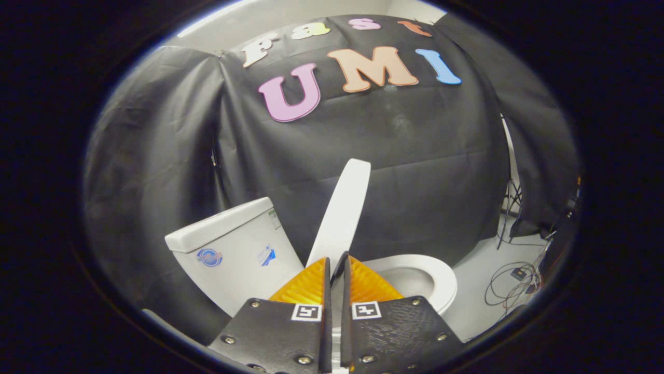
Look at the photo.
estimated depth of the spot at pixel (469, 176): 0.59 m
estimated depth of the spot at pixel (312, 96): 0.65 m
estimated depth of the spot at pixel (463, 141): 0.56 m
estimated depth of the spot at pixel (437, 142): 0.59 m
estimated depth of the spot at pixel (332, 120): 0.66 m
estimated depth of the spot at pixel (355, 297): 0.08 m
